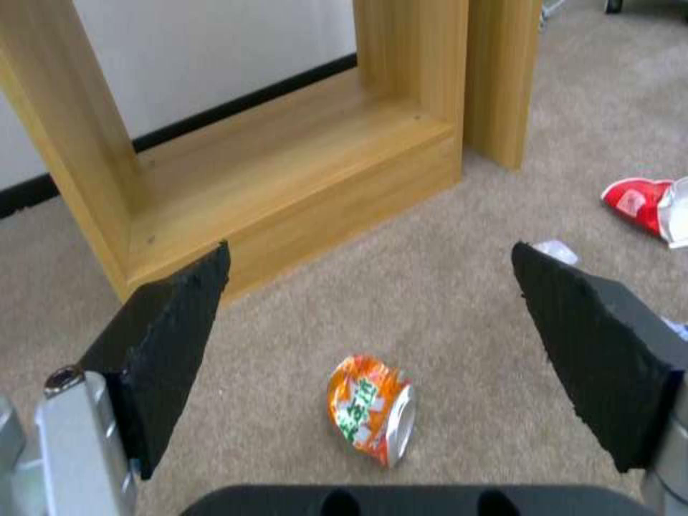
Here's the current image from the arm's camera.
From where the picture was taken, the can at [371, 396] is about 37.3 cm away.
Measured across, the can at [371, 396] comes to 9.4 cm.
